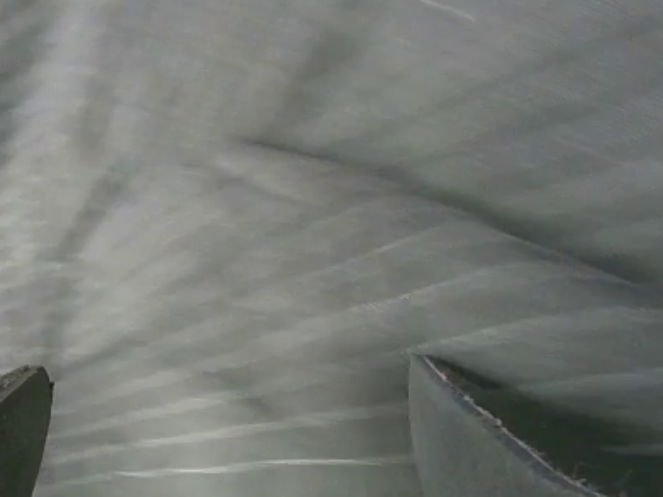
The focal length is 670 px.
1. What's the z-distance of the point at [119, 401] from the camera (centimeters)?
Around 26.7 centimetres.
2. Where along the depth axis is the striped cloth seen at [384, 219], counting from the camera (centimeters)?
Around 17.2 centimetres.
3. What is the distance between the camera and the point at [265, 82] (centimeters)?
Around 19.9 centimetres.
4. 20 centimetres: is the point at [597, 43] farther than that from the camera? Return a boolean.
False
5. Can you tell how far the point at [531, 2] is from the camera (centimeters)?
Around 14.5 centimetres.
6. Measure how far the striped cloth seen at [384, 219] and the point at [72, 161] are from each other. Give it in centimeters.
Around 16.8 centimetres.
